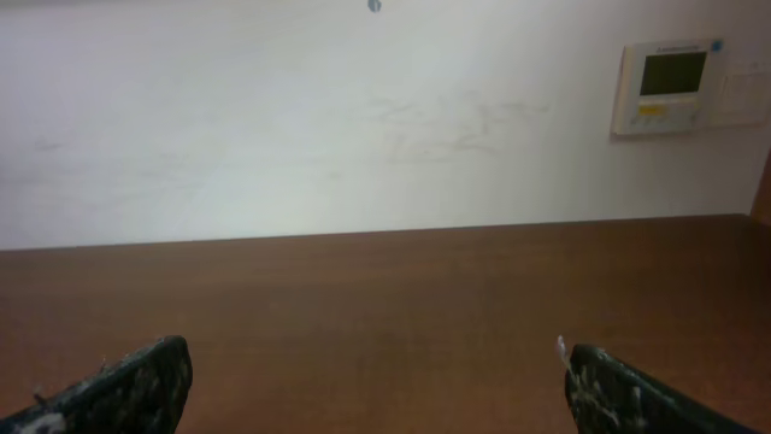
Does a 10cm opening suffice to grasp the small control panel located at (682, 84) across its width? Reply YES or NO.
NO

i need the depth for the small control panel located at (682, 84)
0.543m

